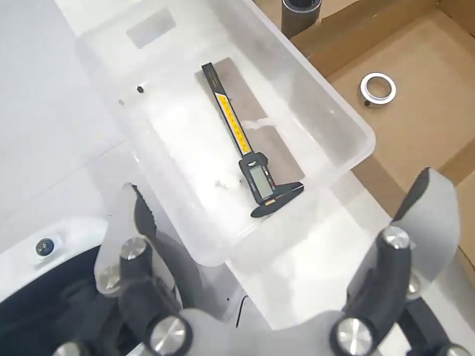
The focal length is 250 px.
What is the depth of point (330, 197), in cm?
30.9
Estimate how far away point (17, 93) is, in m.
1.18
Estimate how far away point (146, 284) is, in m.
0.07
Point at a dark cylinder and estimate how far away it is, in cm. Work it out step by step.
Pixel: (301, 2)
Edge pixels: (281, 11), (319, 12)
Size in the image = √((319 - 281)² + (12 - 11)²) = 38 px
Real size ≈ 4.8 cm
Distance = focal length · real size / size in the image = 250 · 4.8 / 38 = 31.6 cm
